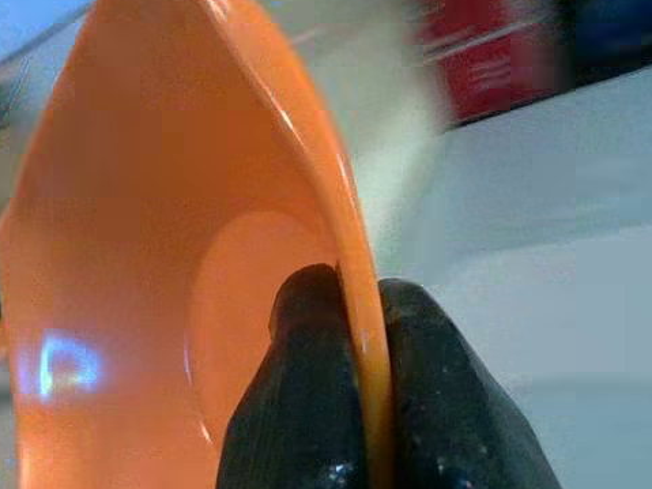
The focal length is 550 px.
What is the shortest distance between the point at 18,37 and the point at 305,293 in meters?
0.295

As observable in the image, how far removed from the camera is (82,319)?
18.6 cm

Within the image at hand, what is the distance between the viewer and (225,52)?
0.097 meters

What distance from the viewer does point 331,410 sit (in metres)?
0.057

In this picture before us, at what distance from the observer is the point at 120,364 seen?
0.184m

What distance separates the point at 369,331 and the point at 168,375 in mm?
131

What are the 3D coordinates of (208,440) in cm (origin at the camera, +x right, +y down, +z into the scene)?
(-3.7, 6.2, 17.2)

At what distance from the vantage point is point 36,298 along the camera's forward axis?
188 millimetres

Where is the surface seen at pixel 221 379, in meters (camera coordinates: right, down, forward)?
(-0.032, 0.041, 0.165)

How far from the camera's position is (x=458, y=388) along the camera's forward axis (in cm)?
6.2

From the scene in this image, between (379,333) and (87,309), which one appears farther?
(87,309)

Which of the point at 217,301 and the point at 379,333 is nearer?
the point at 379,333

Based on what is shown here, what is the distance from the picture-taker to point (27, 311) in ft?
0.620

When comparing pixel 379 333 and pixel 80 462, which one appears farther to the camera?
pixel 80 462

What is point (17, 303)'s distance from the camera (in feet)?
0.621

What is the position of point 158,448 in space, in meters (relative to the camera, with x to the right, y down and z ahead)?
(-0.055, 0.067, 0.178)

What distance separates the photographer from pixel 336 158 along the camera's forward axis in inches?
2.77

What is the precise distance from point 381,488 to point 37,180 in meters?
0.151

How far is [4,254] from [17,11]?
0.163 meters

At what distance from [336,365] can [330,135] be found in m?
0.029

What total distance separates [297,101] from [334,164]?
0.033ft
